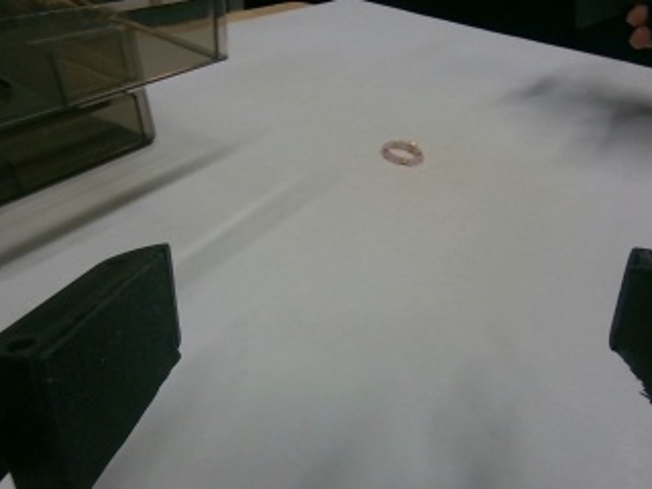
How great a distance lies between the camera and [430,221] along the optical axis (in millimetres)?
235

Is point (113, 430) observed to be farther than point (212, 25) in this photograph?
No

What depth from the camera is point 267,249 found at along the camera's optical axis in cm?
21.1

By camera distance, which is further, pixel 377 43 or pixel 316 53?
pixel 377 43

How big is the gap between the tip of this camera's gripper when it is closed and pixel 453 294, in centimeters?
9.1

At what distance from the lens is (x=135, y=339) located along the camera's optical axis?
7.7cm

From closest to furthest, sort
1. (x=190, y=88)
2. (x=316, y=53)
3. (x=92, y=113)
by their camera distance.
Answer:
(x=92, y=113), (x=190, y=88), (x=316, y=53)

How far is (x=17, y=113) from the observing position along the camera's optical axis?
0.148 meters

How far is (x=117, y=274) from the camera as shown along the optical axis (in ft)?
0.257

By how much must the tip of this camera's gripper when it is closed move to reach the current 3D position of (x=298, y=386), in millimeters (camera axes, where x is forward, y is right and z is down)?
(42, -26, 42)

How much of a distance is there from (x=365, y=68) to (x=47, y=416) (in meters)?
0.412

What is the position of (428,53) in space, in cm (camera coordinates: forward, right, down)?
(46.4, 11.0, -20.3)

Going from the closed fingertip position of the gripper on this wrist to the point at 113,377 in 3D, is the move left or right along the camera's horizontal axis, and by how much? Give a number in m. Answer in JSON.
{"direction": "left", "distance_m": 0.050}

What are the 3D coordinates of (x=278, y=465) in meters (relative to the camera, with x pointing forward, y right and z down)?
(0.134, -0.014, 0.067)

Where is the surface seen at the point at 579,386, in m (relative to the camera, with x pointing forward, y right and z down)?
(0.159, 0.095, 0.053)

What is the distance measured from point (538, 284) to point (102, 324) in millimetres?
187

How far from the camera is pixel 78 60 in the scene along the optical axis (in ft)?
0.516

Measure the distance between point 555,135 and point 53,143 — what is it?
0.329 m

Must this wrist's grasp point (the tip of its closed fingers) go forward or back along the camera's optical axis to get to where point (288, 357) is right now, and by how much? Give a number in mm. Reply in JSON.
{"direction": "forward", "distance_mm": 52}

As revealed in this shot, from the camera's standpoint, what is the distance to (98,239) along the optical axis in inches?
8.29

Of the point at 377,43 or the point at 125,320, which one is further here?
the point at 377,43

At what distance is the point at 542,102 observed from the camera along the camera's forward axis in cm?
37.9

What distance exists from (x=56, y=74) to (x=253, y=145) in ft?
0.469

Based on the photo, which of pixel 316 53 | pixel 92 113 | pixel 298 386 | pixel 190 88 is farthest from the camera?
pixel 316 53

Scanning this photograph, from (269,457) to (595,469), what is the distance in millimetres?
104

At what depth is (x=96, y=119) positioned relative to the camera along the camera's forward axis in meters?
0.245

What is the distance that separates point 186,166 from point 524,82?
0.333 metres
